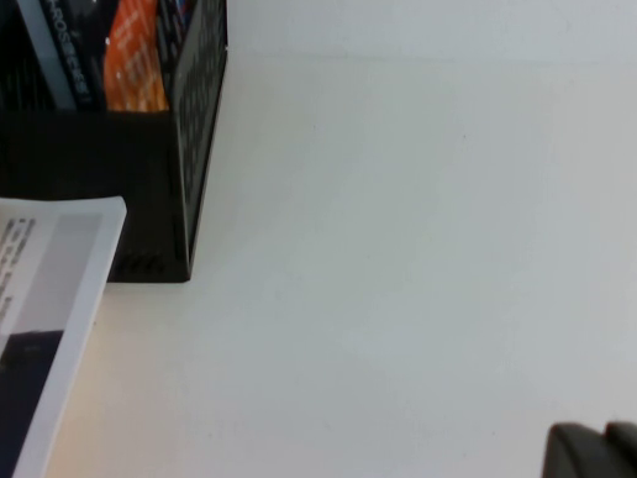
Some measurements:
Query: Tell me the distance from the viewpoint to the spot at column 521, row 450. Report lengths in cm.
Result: 29.8 centimetres
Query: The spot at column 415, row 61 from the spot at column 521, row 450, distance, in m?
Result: 0.364 metres
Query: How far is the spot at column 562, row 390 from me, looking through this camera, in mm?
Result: 324 millimetres
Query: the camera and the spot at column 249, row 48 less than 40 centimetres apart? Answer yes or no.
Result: No
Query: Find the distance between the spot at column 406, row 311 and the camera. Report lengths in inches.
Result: 14.1 inches
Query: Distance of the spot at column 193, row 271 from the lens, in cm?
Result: 37.5 centimetres
